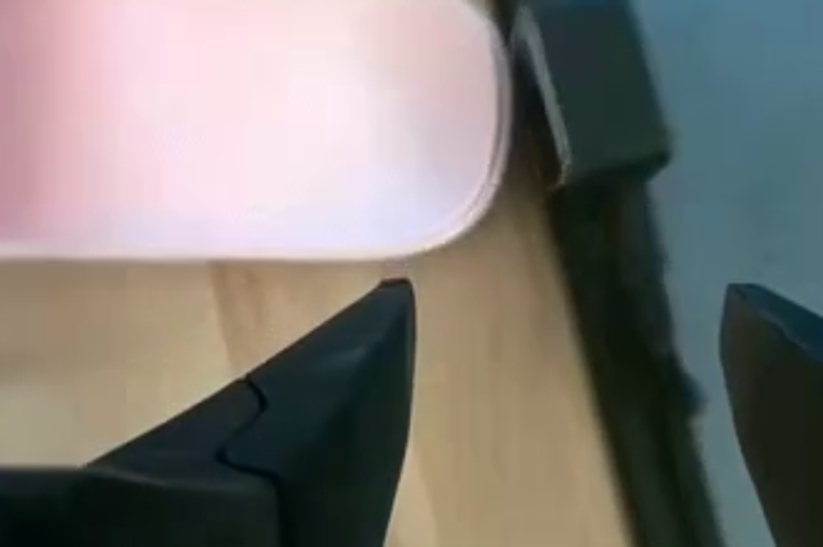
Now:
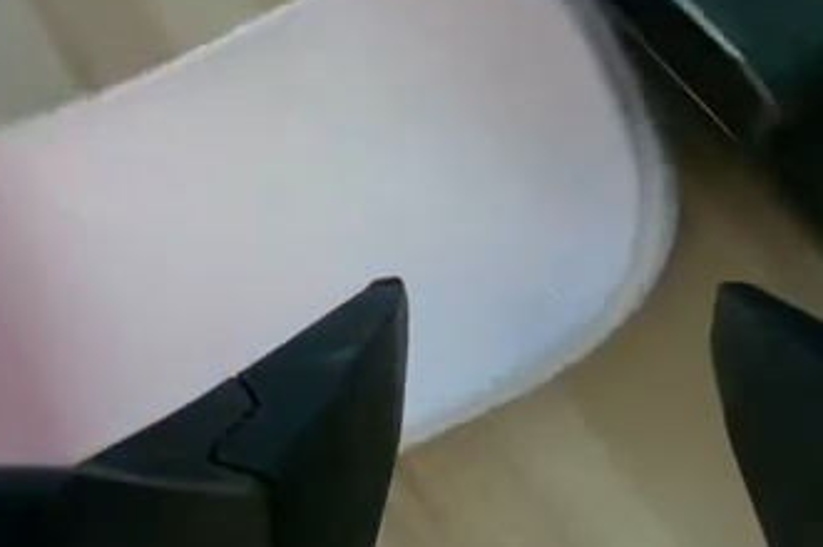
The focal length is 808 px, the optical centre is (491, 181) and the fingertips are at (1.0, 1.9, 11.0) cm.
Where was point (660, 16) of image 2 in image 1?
[539, 109]
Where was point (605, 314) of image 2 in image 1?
[422, 242]
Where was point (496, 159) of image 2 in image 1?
[408, 128]
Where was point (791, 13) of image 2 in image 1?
[594, 148]
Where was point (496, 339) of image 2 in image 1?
[356, 222]
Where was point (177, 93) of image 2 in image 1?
out of view
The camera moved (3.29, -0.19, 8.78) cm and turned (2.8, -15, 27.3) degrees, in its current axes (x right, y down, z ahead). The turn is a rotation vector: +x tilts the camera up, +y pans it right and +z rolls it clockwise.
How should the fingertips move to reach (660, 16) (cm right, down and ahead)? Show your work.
Match in image 1: (539, 109)
Lens distortion: small
Without the rotation = (539, 109) rotated by (-2.8, 15, -27.3) degrees = (719, 79)
Shift in y = 79 - 16 = 63 px
Pixels from centre = 79 - 181 = -102 px
Depth = (focal length · move down - pixels from centre · move ahead) / shift = (808 · (-0.19) - (-102) · 8.78) / 63 = (-153.52 - (-895.56)) / 63 = 742.04 / 63 = 11.8 cm
Right of the camera = (x - centre x) · depth / focal length = (660 - 491) · 11.8 / 808 = 2.5 cm
Down from the camera = (y - centre y) · depth / focal length = (16 - 181) · 11.8 / 808 = -2.4 cm
Offset = (right, down, depth) - fingertips = (2.5, -2.4, 11.8) - (1.0, 1.9, 11.0) = (1.5, -4.3, 0.8) cm
Is that point where the fingertips would close? no
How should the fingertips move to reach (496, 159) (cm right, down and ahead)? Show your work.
Match in image 1: (408, 128)
Lens distortion: small
Without the rotation = (408, 128) rotated by (-2.8, 15, -27.3) degrees = (607, 160)
Shift in x = 607 - 496 = 111 px
Pixels from centre = 607 - 491 = 116 px
Depth = (focal length · move right - pixels from centre · move ahead) / shift = (808 · 3.29 - 116 · 8.78) / 111 = (2658.32 - 1018.48) / 111 = 1639.84 / 111 = 14.8 cm
Right of the camera = (x - centre x) · depth / focal length = (496 - 491) · 14.8 / 808 = 0.1 cm
Down from the camera = (y - centre y) · depth / focal length = (159 - 181) · 14.8 / 808 = -0.4 cm
Offset = (right, down, depth) - fingertips = (0.1, -0.4, 14.8) - (1.0, 1.9, 11.0) = (-0.9, -2.3, 3.8) cm
Is that point where the fingertips would close? no
